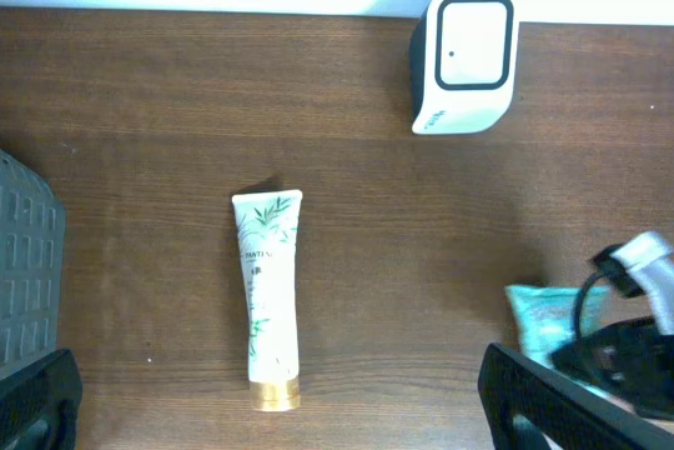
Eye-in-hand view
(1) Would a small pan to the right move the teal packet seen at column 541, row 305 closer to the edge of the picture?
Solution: no
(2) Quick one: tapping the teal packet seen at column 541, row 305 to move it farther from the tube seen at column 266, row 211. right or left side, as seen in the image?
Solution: left
